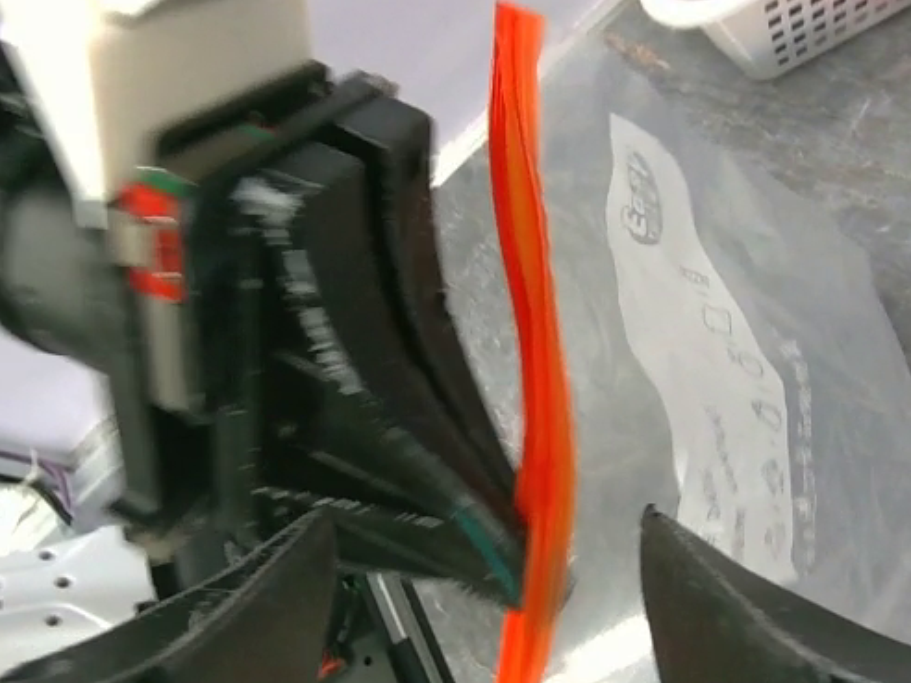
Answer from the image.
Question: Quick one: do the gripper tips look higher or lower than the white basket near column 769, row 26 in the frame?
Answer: lower

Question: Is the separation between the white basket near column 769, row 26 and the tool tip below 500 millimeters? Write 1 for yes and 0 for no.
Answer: 1

